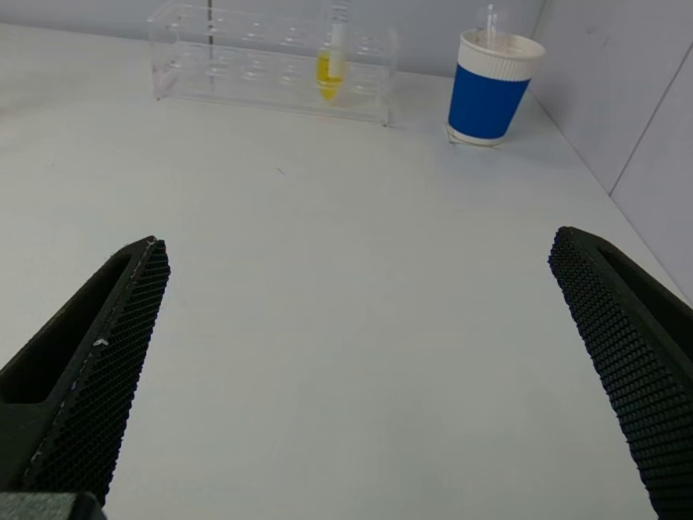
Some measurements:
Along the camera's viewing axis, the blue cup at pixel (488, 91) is forty-seven centimetres out.
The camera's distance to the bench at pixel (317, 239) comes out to thirty-six centimetres.
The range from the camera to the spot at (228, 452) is twenty-two centimetres.
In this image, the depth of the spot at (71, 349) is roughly nine centimetres.
